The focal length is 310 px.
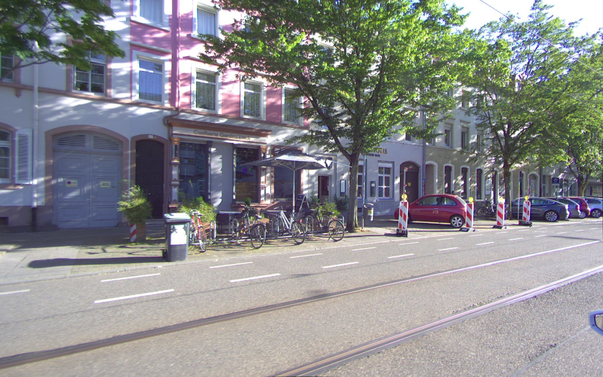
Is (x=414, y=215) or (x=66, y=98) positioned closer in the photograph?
(x=66, y=98)

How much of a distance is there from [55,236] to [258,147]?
27.9ft

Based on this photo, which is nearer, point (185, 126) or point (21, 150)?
point (21, 150)

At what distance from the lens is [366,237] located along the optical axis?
423 inches

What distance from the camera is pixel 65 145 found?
11468mm

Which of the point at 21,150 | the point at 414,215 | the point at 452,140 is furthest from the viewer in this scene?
the point at 452,140

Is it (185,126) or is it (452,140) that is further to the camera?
(452,140)

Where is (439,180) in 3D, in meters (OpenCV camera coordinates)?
(10.24, -0.71, 23.29)

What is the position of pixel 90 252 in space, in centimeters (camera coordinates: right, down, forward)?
(-539, 151, 783)

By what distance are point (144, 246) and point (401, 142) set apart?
17035 millimetres

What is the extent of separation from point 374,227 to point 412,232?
1669mm

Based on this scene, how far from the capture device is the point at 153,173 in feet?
42.5

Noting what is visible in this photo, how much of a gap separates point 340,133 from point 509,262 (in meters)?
6.83

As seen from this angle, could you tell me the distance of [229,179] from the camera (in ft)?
47.8

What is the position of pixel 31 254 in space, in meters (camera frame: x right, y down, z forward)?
(-6.73, 1.50, 7.65)

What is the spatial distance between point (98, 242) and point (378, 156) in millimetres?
15623

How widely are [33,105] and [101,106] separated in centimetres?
199

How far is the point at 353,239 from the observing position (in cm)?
1048

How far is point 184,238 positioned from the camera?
283 inches

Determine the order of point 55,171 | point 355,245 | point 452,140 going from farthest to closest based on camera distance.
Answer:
point 452,140 > point 55,171 > point 355,245

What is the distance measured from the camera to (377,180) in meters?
20.5

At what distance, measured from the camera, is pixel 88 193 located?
11838 millimetres

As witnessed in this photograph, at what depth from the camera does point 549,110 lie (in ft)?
67.2
